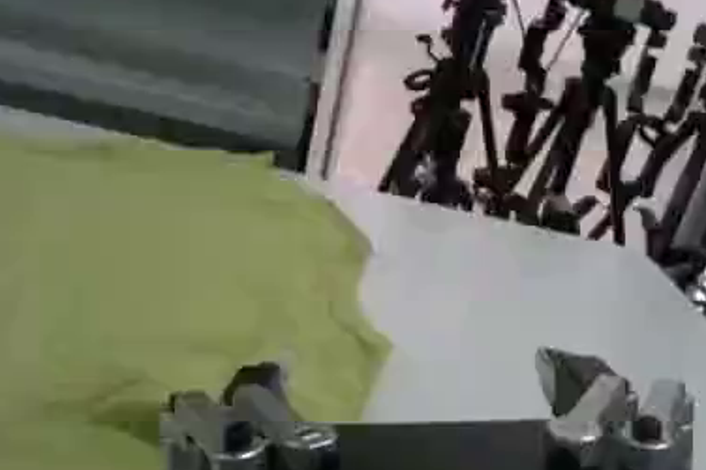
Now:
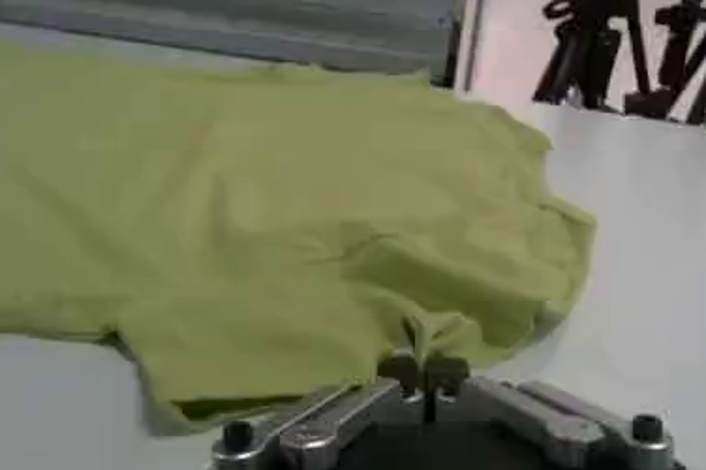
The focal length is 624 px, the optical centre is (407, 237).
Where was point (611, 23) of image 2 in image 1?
[462, 104]
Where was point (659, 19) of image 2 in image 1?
[506, 104]
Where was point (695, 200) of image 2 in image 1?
[495, 313]
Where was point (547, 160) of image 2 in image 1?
[366, 269]
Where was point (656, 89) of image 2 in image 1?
[503, 165]
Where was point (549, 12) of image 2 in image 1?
[409, 83]
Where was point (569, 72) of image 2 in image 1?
[423, 146]
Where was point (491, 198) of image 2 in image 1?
[300, 314]
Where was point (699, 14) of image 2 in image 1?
[539, 103]
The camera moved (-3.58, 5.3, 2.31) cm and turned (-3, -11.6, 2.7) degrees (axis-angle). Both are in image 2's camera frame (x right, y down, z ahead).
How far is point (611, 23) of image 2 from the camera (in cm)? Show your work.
Match in image 1: (462, 104)
Lens distortion: small
Corrected for the turn = (462, 104) rotated by (3, 11.6, -2.7) degrees = (587, 58)
Shift in y = 58 - 23 = 35 px
Pixels from centre = 58 - 237 = -179 px
Depth = (focal length × move down - pixels from centre × move ahead) / shift = (624 × 5.3 - (-179) × 2.31) / 35 = (3307.2 - (-413.49)) / 35 = 3720.69 / 35 = 106.3 cm
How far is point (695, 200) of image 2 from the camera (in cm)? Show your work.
Match in image 1: (495, 313)
Lens distortion: small
Corrected for the turn = (495, 313) rotated by (3, 11.6, -2.7) degrees = (632, 275)
Shift in y = 275 - 200 = 75 px
Pixels from centre = 275 - 237 = 38 px
Depth = (focal length × move down - pixels from centre × move ahead) / shift = (624 × 5.3 - 38 × 2.31) / 75 = (3307.2 - 87.78) / 75 = 3219.42 / 75 = 42.9 cm
